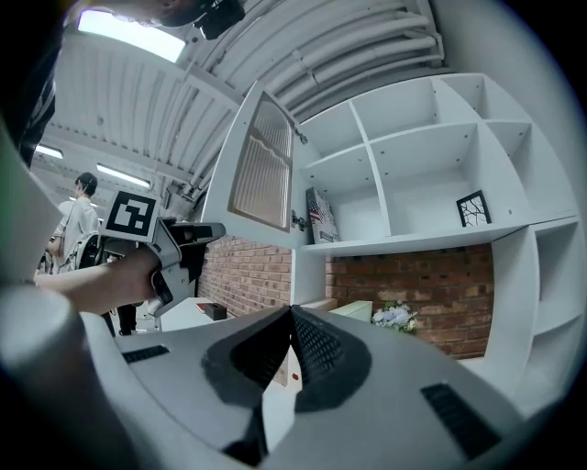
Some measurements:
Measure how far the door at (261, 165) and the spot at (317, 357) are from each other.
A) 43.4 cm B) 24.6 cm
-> A)
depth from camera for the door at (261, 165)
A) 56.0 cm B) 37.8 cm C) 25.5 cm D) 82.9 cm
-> B)
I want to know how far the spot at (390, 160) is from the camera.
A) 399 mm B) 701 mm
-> A)
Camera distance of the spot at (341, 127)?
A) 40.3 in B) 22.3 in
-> B)
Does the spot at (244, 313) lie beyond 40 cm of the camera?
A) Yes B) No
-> A)
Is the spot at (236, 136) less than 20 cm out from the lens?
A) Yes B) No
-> B)
